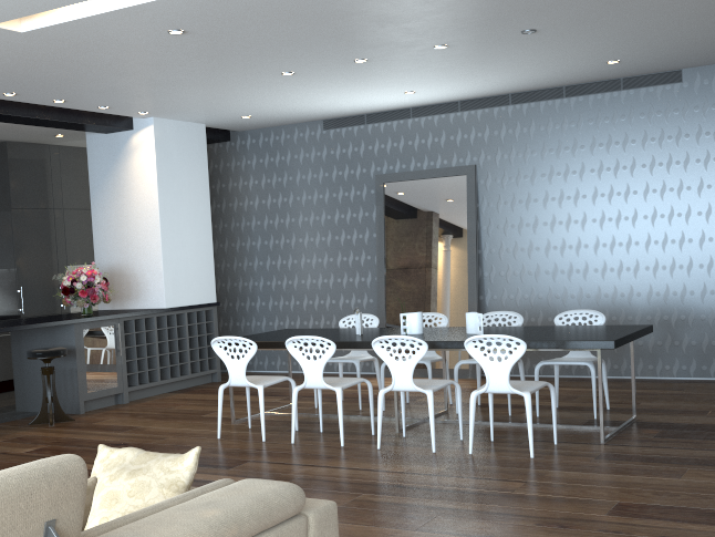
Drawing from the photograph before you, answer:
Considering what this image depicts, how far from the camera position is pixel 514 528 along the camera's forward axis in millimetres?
4922

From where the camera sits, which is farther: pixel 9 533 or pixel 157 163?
pixel 157 163

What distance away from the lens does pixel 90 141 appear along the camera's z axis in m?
10.9

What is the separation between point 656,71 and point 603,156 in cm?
94

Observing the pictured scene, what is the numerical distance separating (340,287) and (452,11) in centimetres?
530

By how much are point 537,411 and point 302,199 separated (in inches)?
186

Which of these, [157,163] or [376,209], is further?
[376,209]

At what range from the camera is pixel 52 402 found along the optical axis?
29.3 feet

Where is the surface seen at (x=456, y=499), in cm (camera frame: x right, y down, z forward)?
(56, 131, 554)

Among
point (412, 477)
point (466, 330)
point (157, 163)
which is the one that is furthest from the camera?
point (157, 163)

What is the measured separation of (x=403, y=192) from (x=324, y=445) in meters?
4.48

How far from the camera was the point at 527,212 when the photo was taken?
34.4 feet

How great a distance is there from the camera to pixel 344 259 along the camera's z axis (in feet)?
37.9

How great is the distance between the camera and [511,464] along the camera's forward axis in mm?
6377

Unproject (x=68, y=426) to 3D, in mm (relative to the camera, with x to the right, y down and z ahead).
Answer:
(-2618, 1430, 8682)

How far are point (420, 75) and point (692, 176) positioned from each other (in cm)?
285

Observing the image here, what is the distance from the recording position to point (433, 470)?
631cm

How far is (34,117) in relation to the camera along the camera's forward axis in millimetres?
9382

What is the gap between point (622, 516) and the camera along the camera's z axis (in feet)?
16.6

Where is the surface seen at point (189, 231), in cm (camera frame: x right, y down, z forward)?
(-189, -41, 1098)

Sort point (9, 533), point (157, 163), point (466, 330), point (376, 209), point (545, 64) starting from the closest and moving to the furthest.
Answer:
point (9, 533) < point (466, 330) < point (545, 64) < point (157, 163) < point (376, 209)

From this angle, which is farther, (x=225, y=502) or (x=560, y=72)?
(x=560, y=72)

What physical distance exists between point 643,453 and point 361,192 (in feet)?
18.4
